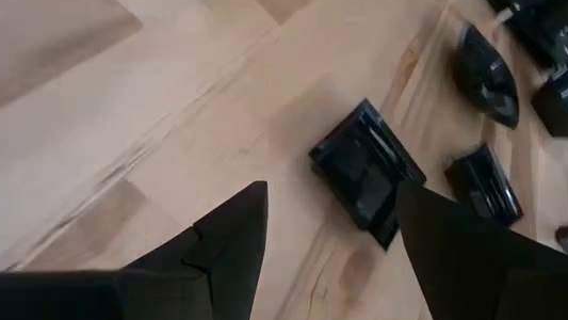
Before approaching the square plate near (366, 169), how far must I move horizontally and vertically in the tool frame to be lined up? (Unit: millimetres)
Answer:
Right 22 mm, then down 26 mm.
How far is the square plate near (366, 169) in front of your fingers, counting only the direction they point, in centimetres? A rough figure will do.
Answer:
7 cm.
